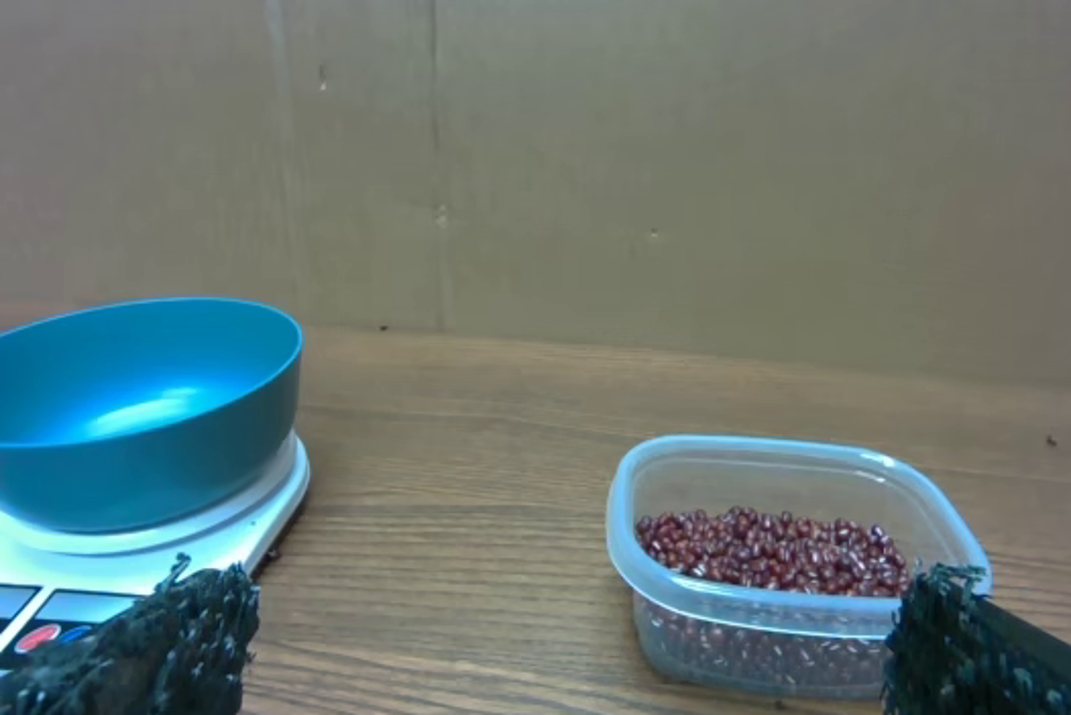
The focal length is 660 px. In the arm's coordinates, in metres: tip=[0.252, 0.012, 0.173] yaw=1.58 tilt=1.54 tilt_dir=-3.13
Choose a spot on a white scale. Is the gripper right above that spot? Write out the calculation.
White scale: at (19, 581)
Going straight down, the gripper lands: below the picture
Gap right in the picture ≈ -0.252 m
Gap up in the picture ≈ 0.154 m
Picture right, in the arm's axes = (cos(yaw), sin(yaw)) = (cos(1.58), sin(1.58)) = (-0.009, 1.000)
Picture up, in the arm's axes = (-sin(yaw), cos(yaw)) = (-1.000, -0.009)
Move = gap right * picture right + gap up * picture up = -0.252 * (-0.009, 1.000) + 0.154 * (-1.000, -0.009) = (-0.152, -0.253) m
New position = tip + move = (0.252, 0.012) + (-0.152, -0.253) = (0.100, -0.241) m
Distance to move = sqrt((-0.152)^2 + (-0.253)^2) = 0.295 m
Lined up (within 0.02 m)? 0.295 >= 0.02, so no
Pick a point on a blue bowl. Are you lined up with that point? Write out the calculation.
Blue bowl: at (119, 404)
Going straight down, the gripper lands: below the picture
Gap right in the picture ≈ -0.274 m
Gap up in the picture ≈ 0.270 m
Picture right, in the arm's axes = (cos(yaw), sin(yaw)) = (cos(1.58), sin(1.58)) = (-0.009, 1.000)
Picture up, in the arm's axes = (-sin(yaw), cos(yaw)) = (-1.000, -0.009)
Move = gap right * picture right + gap up * picture up = -0.274 * (-0.009, 1.000) + 0.270 * (-1.000, -0.009) = (-0.268, -0.276) m
New position = tip + move = (0.252, 0.012) + (-0.268, -0.276) = (-0.016, -0.264) m
Distance to move = sqrt((-0.268)^2 + (-0.276)^2) = 0.385 m
Lined up (within 0.02 m)? 0.385 >= 0.02, so no
